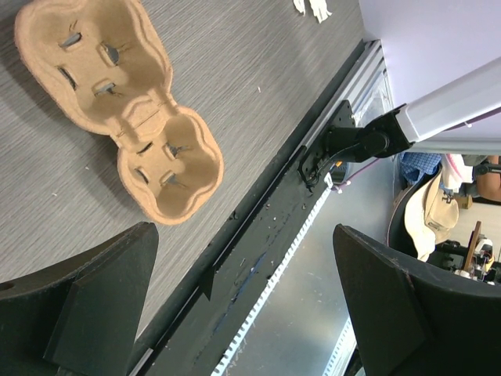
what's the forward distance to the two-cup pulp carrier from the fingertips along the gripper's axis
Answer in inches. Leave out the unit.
5.7

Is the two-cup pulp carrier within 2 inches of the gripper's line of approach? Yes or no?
No.

